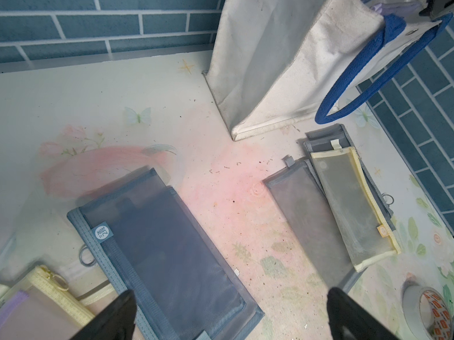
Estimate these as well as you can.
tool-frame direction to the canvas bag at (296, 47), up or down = up
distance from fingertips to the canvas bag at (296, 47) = 25.1cm
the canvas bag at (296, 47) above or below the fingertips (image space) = above
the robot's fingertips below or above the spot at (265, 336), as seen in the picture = above
